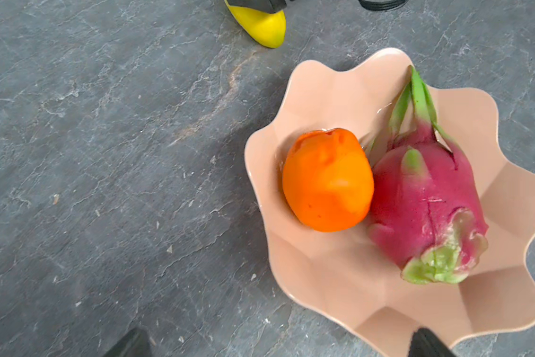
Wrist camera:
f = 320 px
> If someone at the camera is told to take the rightmost of the two, which do they pick, the magenta dragon fruit at (428,229) or the orange at (327,174)?
The magenta dragon fruit.
> If some code reports x(the orange at (327,174)) > x(the magenta dragon fruit at (428,229)) for this photo, which way across the image, right or left, does its x-axis run?
Left.
